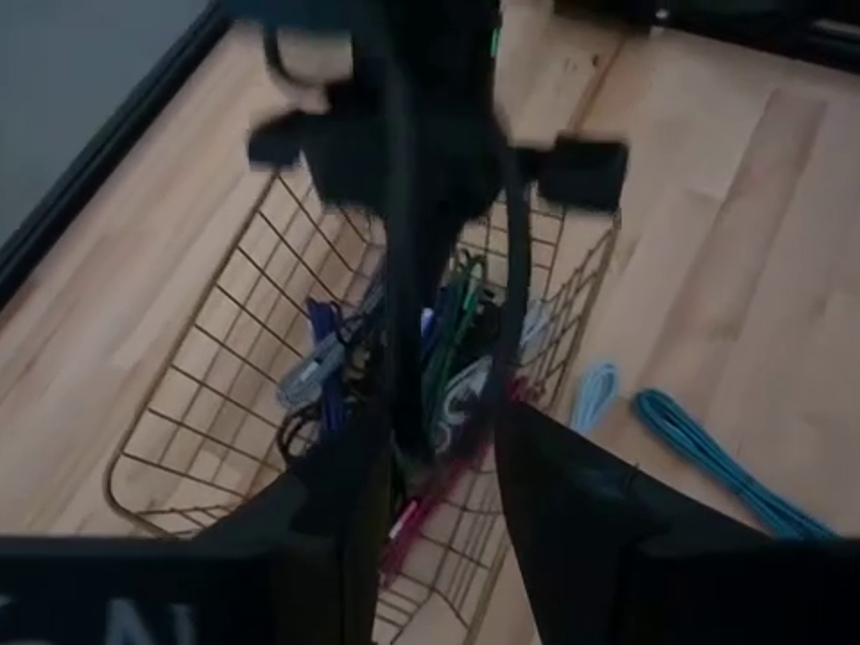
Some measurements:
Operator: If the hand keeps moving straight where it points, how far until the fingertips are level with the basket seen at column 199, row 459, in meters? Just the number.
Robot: 0.291
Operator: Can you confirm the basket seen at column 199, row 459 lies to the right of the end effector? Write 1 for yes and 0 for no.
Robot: 0
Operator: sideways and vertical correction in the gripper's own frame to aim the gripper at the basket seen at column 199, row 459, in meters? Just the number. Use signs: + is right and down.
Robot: [-0.164, 0.194]
